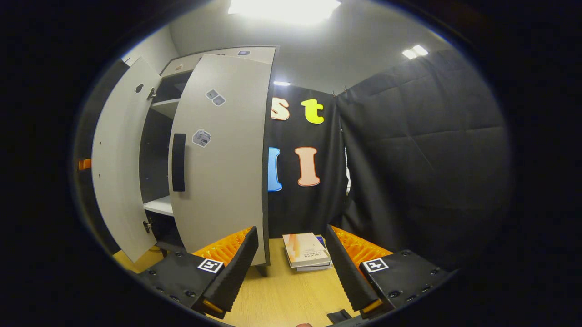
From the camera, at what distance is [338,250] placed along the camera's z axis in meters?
0.098

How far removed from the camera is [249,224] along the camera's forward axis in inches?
14.88

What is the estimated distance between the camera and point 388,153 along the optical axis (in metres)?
0.692

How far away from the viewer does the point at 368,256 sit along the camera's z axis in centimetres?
7.6

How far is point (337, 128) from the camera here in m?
1.106

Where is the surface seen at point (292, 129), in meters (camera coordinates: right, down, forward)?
(0.011, -0.301, 0.998)

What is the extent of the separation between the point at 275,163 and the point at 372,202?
67.5 cm

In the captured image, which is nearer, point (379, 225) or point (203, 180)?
point (203, 180)

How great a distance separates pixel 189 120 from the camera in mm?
292

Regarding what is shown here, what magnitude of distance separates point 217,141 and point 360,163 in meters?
0.886

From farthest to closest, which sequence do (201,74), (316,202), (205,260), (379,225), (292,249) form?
(316,202)
(379,225)
(292,249)
(201,74)
(205,260)

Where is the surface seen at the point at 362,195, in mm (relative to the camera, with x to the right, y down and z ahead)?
(486, 227, 880)

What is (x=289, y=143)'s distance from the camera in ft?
3.190

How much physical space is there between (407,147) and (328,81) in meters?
1.091

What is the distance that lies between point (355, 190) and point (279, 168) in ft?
1.893

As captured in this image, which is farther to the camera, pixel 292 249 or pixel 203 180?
pixel 292 249

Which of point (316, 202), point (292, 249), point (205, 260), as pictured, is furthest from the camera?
point (316, 202)

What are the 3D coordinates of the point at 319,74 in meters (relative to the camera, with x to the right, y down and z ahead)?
(0.307, -1.113, 1.222)

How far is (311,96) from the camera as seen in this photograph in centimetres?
111.4

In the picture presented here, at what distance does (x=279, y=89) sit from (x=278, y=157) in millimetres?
667

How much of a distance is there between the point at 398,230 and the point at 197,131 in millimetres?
1039

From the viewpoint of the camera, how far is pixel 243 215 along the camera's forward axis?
0.371 meters
